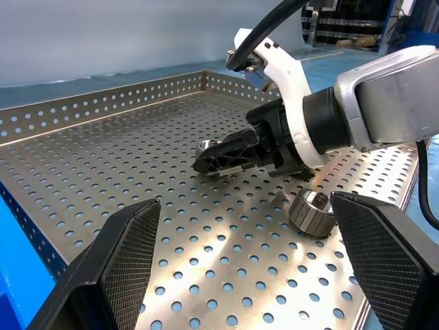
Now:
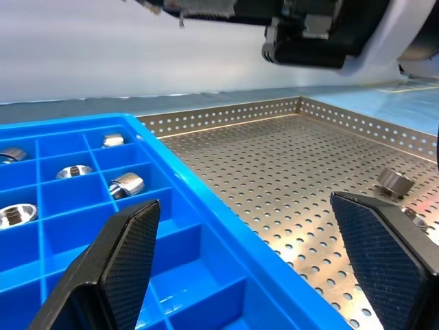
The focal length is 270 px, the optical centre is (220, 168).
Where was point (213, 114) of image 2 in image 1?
[96, 101]
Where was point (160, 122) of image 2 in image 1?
[15, 119]
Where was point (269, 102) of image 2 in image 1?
[167, 80]
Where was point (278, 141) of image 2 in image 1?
[179, 125]
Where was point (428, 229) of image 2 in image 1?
hidden
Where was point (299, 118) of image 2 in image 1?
[205, 95]
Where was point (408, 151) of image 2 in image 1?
hidden
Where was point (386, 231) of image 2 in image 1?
on the gripper
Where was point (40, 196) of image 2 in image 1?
out of view
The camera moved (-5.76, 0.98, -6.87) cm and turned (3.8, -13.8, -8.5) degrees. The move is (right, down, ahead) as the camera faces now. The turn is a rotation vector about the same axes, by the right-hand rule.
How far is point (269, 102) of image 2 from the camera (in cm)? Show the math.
Same point in image 1: (167, 80)
Lens distortion: small
Without the rotation = (167, 80) rotated by (-3.8, 13.8, 8.5) degrees = (245, 99)
Parallax in x = 245 − 269 = -24 px
Pixels from centre = 245 − 220 = 25 px
Depth = (focal length × move right − pixels from centre × move ahead) ÷ parallax = (270 × (-5.76) − 25 × (-6.87)) ÷ (-24) = (-1555.2 − (-171.75)) ÷ (-24) = -1383.45 ÷ (-24) = 57.6 cm
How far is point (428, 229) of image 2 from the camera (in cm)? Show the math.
Same point in image 1: hidden, so can't triangulate
Estimated depth ≈ 28.4 cm
